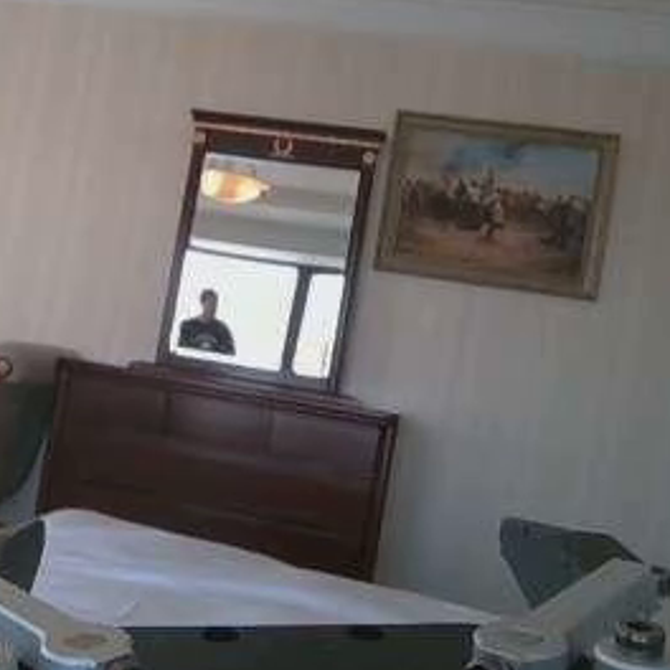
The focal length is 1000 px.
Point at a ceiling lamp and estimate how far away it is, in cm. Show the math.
Pixel: (224, 183)
Opposite edges: (201, 185), (270, 185)
Apparent span = 270 − 201 = 69 px
Actual span ≈ 25.9 cm
Depth = focal length × actual span ÷ apparent span = 1000 × 25.9 ÷ 69 = 375.4 cm
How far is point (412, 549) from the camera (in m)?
3.57
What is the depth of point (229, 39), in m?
3.85
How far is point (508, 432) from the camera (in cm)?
354.3
